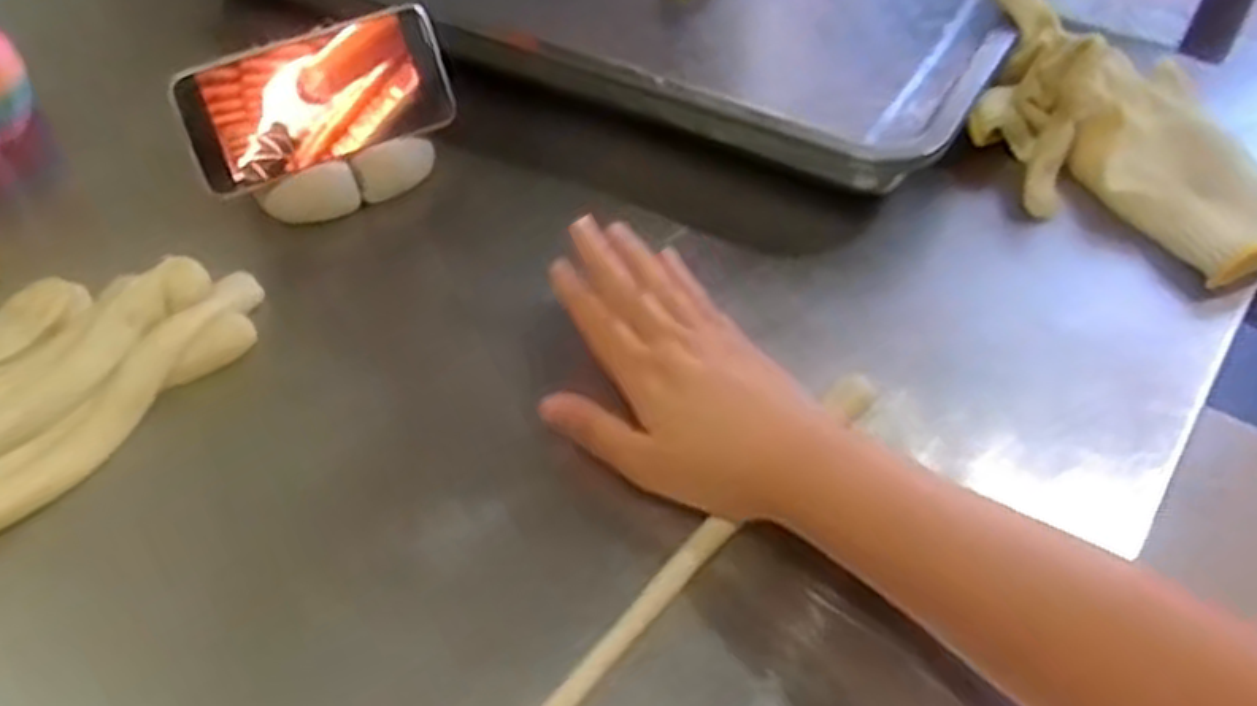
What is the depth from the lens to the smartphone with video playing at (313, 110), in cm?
64.5
